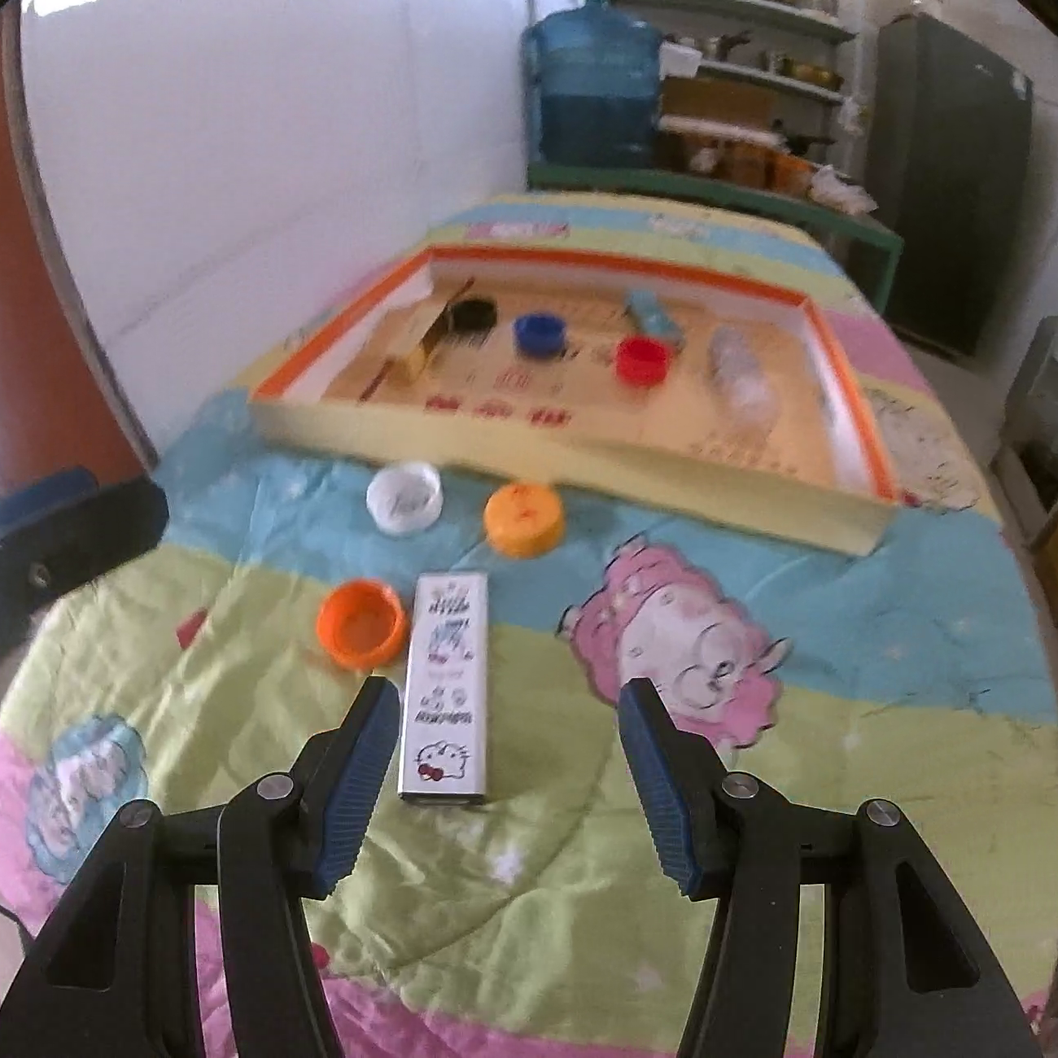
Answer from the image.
Sliding the shallow cardboard box at x=563, y=461 over to the upturned orange cap at x=361, y=623 would move it in the image in this vertical direction: down.
Carrying the shallow cardboard box at x=563, y=461 to the white cap at x=404, y=497 means a horizontal move to the left in the frame.
the location of the upturned orange cap at x=361, y=623 relative to the white cartoon-printed box at x=447, y=692, in camera left/right, up/down, forward/back: 3 cm left, 2 cm up and 2 cm forward
